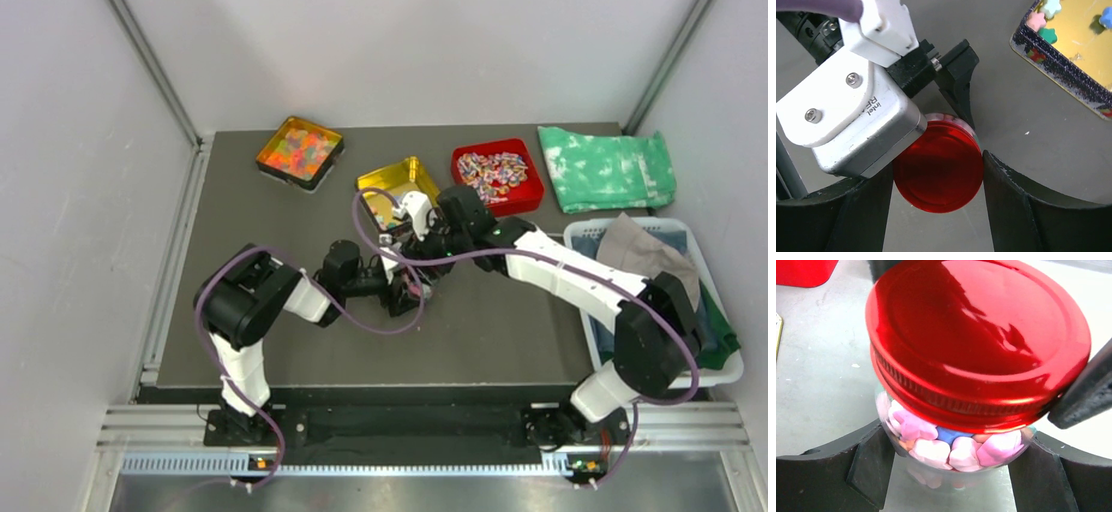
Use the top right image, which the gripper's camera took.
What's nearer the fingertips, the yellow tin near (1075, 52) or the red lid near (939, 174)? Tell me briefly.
the red lid

